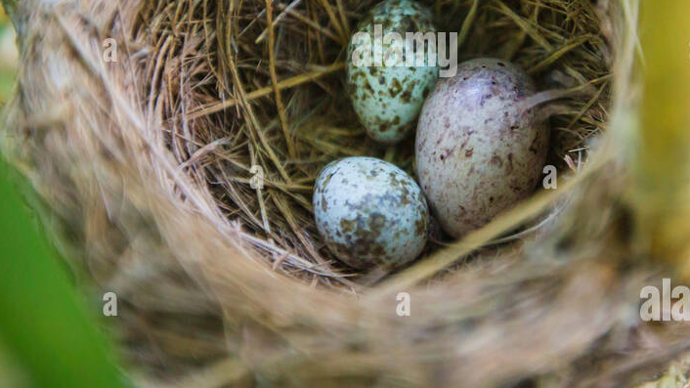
Where along the depth axis is the point at column 338, row 269, counting from the camera? Measure in inches. Round it. Don't use digits.
five inches
how far between the point at column 51, row 336 and the egg @ column 480, row 144
Measure in inches. Round it. Don't use digits.
three inches
From the point at column 52, row 4, how far is the point at column 338, row 269? Measure in inches. Round it. Don't use digits.
two inches
In this picture, how far from the camera is the egg @ column 480, row 144? Measure in inches. Round it. Don't use digits.
five inches
How far from the camera would you say the point at column 51, row 336 is? Measure in inches. Round it. Don't use digits.
two inches
the depth at the pale blue speckled egg @ column 369, row 213? Measure in inches. Round it. Don't use digits.
five inches
Does the point at column 52, row 4 appear closer to the camera than the greenish speckled egg @ column 392, row 67 in this picture? Return a boolean.
true
